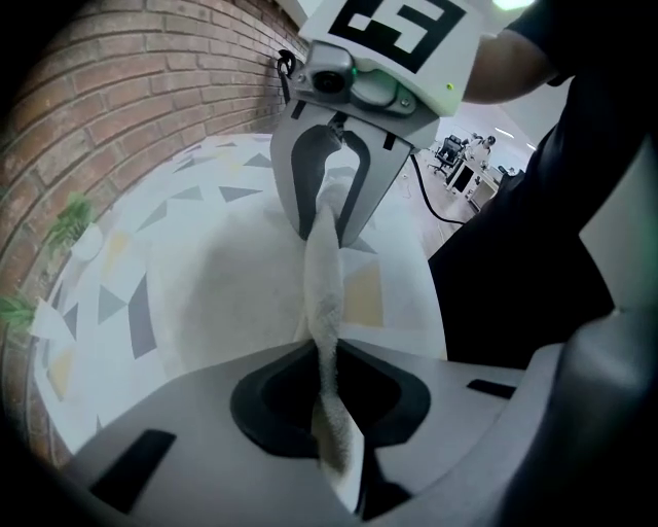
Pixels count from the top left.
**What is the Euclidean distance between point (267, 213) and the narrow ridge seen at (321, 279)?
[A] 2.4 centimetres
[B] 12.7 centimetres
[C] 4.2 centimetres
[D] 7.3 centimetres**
B

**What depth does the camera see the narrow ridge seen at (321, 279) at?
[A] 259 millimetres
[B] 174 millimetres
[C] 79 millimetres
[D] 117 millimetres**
D

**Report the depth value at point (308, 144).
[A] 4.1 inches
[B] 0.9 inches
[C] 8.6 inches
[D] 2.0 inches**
A

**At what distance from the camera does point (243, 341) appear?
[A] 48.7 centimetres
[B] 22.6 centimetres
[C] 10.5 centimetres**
C

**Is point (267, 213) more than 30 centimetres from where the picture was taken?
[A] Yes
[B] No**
B

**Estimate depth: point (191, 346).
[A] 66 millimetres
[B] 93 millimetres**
B

